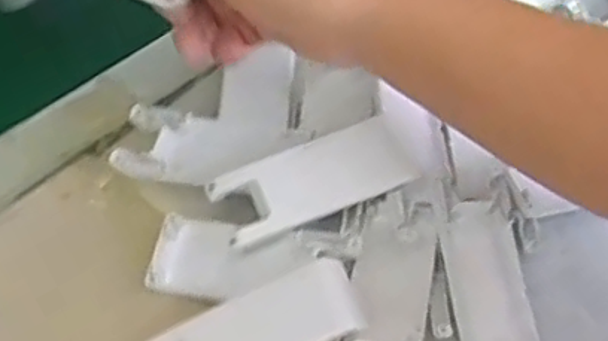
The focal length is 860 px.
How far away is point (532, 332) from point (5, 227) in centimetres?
27.6

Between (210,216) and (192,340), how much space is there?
0.067 metres

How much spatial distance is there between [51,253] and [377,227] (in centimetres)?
16.8

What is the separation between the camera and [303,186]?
1.382ft

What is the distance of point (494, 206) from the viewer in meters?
0.432

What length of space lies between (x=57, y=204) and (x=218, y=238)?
9.8 cm

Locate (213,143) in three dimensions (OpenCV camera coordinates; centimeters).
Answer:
(-4.7, -1.4, 46.0)

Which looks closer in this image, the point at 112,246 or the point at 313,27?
the point at 313,27

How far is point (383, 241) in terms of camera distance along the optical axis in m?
0.425

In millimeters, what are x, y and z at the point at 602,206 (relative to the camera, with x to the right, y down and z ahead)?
(128, 15, 364)

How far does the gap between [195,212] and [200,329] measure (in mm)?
65

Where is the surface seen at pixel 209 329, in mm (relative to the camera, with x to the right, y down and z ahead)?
(-44, 74, 403)

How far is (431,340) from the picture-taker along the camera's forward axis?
0.408 m

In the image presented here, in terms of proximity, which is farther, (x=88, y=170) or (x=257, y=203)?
(x=88, y=170)

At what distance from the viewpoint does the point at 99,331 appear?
0.424 m

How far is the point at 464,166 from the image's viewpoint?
0.447 m

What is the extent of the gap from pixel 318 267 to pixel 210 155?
3.63 inches

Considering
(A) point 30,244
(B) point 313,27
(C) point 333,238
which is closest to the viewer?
(B) point 313,27

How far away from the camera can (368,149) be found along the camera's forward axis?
0.422 m

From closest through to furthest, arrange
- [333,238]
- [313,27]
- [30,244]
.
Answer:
[313,27] → [333,238] → [30,244]

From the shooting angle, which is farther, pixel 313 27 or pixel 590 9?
pixel 590 9

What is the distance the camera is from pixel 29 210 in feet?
1.533

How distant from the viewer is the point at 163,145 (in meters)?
0.456
